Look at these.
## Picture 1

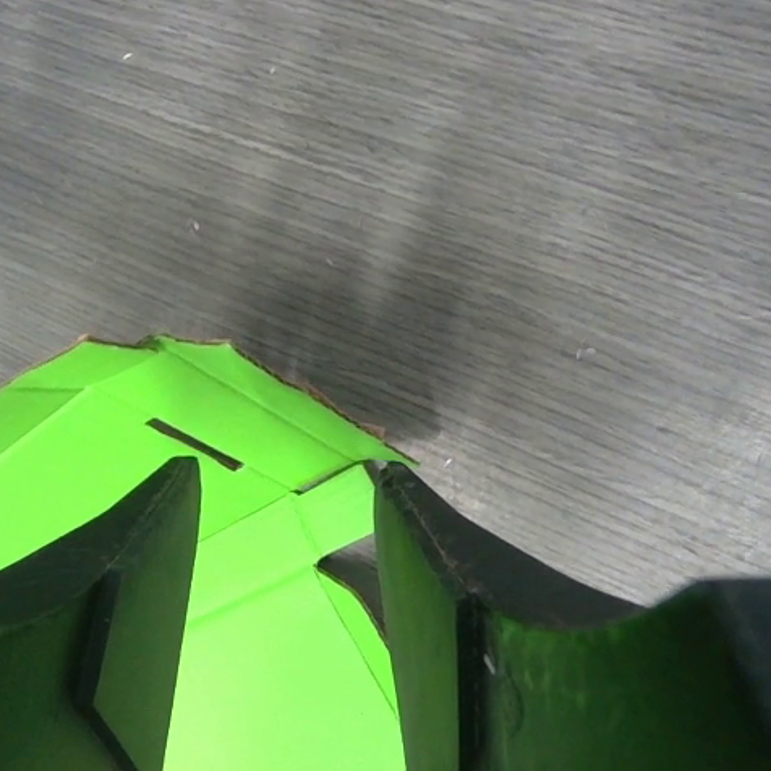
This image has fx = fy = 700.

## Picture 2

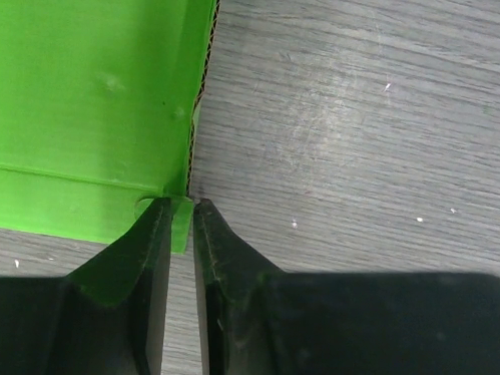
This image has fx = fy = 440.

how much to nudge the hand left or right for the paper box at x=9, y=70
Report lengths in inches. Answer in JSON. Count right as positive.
{"right_in": -2}

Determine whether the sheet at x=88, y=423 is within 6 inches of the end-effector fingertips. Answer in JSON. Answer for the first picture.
{"value": true}

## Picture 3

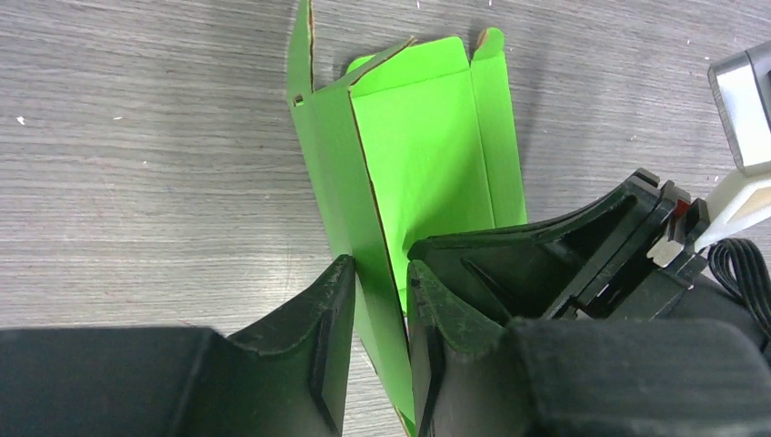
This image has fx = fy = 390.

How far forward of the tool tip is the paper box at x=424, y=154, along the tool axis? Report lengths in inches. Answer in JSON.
{"value_in": 3}

